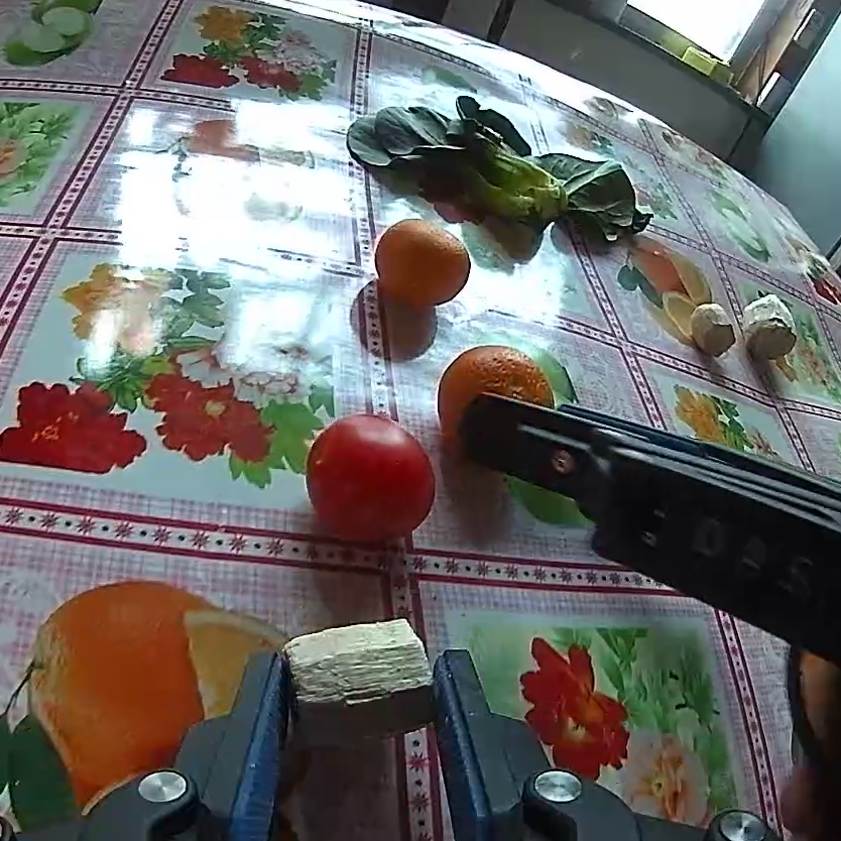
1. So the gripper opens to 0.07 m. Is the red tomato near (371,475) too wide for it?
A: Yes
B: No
B
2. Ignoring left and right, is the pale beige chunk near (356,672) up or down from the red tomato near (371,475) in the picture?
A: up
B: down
B
